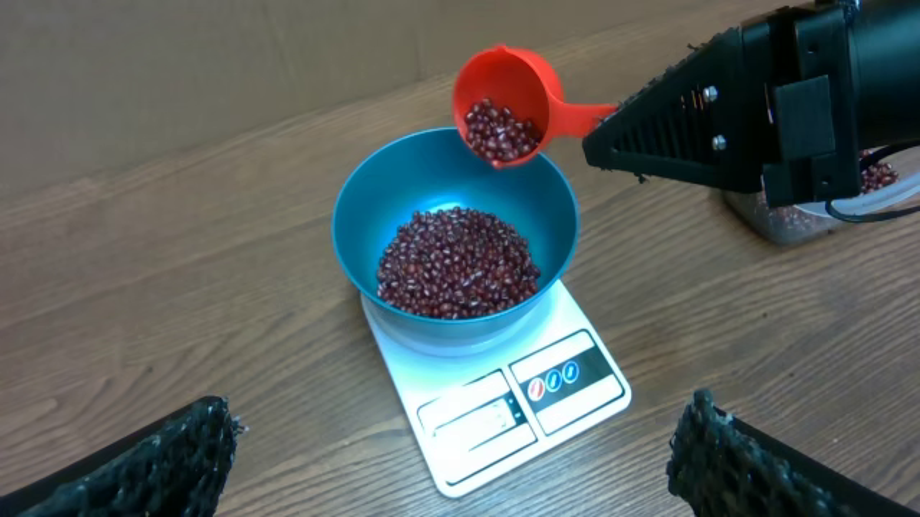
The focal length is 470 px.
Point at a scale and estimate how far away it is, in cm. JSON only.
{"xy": [503, 394], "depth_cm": 33.1}
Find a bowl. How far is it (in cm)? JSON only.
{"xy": [423, 174], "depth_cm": 37.9}
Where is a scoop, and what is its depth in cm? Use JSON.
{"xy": [509, 76], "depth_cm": 27.2}
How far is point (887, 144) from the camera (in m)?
0.179
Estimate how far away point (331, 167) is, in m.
0.491
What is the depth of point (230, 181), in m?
0.484
